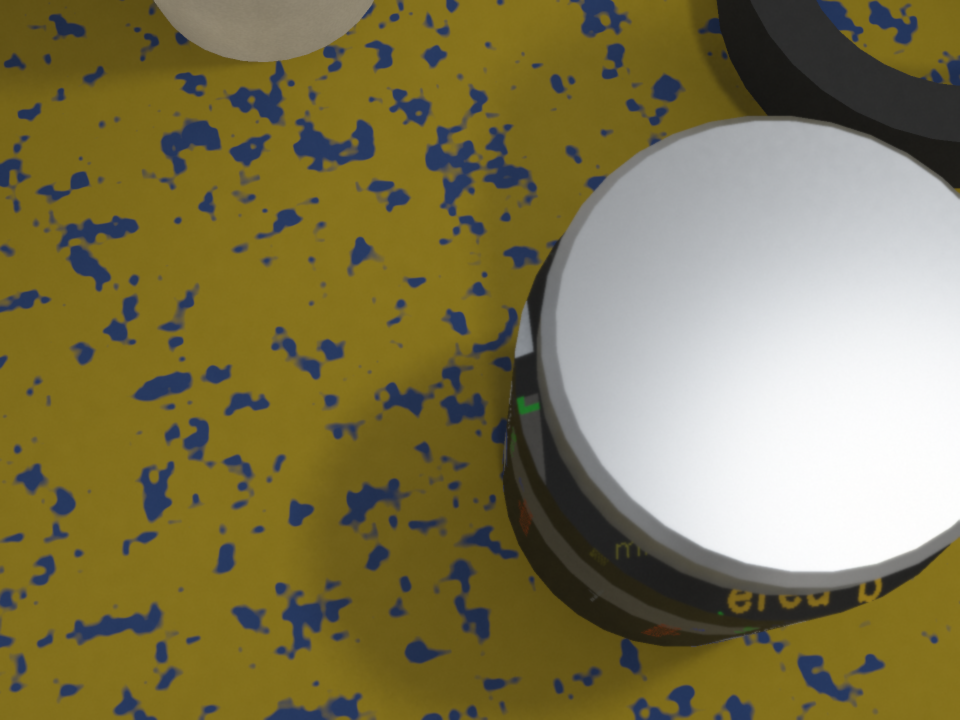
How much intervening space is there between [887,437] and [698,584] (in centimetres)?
3.4

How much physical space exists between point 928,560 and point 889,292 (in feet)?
0.135

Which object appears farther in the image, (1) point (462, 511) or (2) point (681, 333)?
(1) point (462, 511)

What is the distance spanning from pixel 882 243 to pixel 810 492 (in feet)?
0.125

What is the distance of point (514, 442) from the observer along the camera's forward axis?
19.4 centimetres

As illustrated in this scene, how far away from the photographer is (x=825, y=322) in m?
0.157

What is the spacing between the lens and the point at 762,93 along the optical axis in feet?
0.927

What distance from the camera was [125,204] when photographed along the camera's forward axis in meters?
0.278

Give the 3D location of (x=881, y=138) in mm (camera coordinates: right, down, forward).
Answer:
(94, -52, 264)

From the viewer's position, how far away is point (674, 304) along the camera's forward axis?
0.157 m

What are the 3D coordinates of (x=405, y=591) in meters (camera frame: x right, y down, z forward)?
(-0.017, 0.052, 0.251)

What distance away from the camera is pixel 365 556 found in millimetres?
253

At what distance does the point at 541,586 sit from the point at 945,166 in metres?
0.139

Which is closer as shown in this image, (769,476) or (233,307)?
(769,476)

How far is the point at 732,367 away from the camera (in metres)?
0.155

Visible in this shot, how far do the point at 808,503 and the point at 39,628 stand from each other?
0.177 metres

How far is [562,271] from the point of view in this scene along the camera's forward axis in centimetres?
15.9

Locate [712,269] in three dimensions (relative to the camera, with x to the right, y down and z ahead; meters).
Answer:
(0.033, -0.013, 0.159)

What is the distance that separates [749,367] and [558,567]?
2.82 inches

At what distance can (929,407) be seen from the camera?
0.503 feet
